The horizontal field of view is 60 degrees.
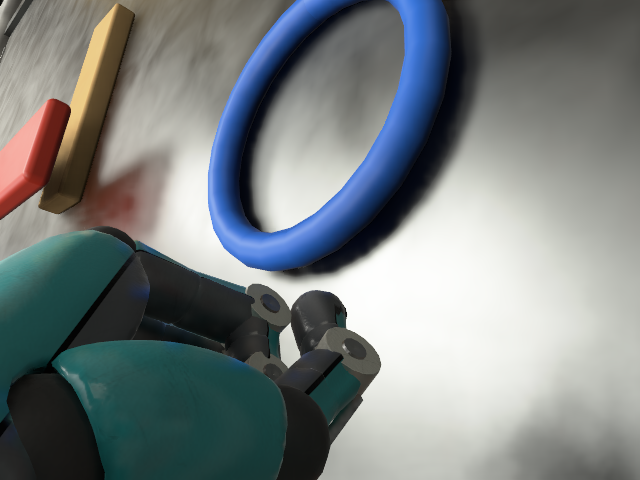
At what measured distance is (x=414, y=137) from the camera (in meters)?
0.16

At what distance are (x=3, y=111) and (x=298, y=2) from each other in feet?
2.87

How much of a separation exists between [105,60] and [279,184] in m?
0.30

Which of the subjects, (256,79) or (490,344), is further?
(256,79)

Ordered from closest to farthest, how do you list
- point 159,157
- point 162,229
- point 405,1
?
point 405,1, point 162,229, point 159,157

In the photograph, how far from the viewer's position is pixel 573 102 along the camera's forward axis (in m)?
0.14

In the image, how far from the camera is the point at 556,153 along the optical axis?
0.13m

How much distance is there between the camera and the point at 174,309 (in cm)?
9.1

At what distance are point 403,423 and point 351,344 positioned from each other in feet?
0.19

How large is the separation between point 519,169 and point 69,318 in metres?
0.11

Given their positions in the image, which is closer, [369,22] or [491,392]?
[491,392]

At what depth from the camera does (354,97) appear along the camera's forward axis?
7.97 inches

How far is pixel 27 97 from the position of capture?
2.558ft

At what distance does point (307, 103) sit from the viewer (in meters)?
0.23

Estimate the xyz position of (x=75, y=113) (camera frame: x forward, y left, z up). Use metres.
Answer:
(0.445, 0.196, 0.102)

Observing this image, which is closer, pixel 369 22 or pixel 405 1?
pixel 405 1

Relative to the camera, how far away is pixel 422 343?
0.14m

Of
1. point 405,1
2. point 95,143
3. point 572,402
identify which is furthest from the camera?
point 95,143

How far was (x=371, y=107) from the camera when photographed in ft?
0.63

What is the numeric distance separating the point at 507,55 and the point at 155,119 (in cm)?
25.5

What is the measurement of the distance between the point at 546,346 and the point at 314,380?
0.06 meters

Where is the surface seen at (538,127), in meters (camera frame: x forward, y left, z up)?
(0.140, -0.055, 0.028)

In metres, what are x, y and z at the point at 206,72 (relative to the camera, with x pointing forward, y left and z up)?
(0.316, 0.065, 0.096)
